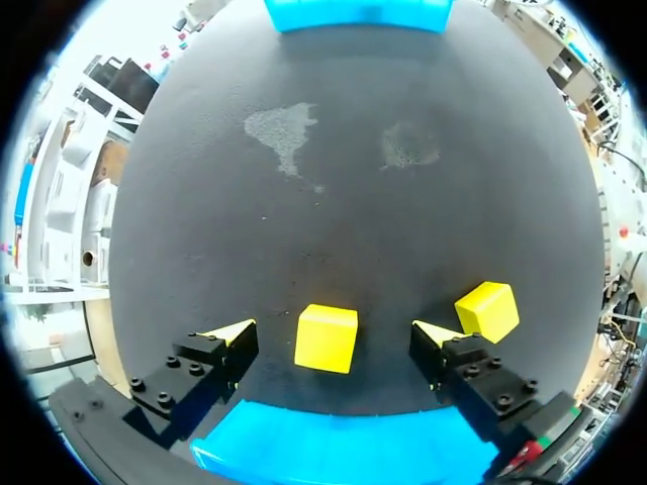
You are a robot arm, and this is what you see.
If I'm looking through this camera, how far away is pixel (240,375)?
Its depth is about 8.1 centimetres.
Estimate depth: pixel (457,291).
12.4 centimetres or so.
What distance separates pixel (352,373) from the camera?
Looks like 12.7 centimetres.
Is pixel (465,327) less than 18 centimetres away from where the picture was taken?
Yes
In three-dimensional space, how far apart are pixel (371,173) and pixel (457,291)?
approx 9.9 centimetres
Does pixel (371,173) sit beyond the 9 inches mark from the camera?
No
